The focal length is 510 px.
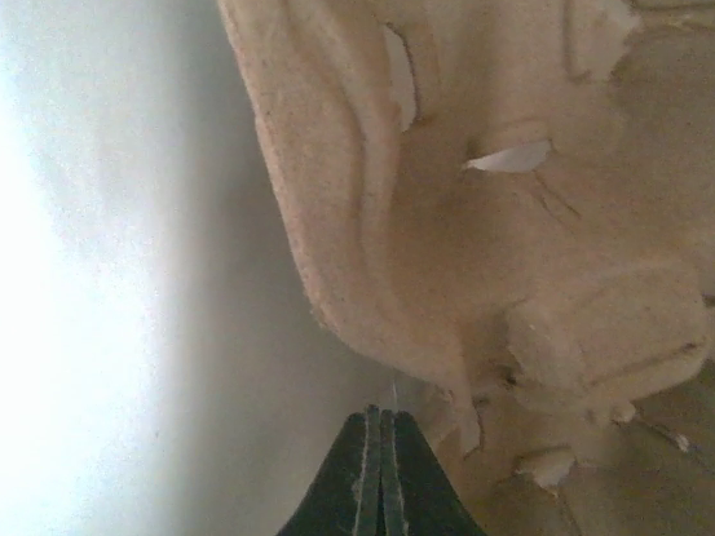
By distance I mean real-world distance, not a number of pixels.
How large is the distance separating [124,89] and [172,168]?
1.9 cm

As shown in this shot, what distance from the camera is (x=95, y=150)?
0.107 meters

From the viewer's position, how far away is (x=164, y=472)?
12.6 cm

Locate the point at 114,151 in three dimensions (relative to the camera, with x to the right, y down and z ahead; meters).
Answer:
(-0.052, -0.025, 0.108)

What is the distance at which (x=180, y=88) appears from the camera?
111mm

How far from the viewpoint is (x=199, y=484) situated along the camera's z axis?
13.0 centimetres

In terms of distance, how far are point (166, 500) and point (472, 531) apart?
98 millimetres

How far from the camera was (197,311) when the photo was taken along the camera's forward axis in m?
0.122

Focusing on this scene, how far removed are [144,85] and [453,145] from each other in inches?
2.65

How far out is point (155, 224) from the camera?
0.377 feet

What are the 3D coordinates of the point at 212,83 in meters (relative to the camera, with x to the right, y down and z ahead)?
(-0.033, -0.042, 0.113)

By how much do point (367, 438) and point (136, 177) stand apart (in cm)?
7.5

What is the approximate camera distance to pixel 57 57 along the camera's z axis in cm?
10.0

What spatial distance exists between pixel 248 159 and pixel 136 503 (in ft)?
0.290

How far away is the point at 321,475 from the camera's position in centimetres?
7.0

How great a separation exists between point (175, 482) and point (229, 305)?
1.86 inches

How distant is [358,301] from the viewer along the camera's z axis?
3.28 inches

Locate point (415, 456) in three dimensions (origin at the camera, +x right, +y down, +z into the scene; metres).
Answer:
(0.009, 0.028, 0.075)
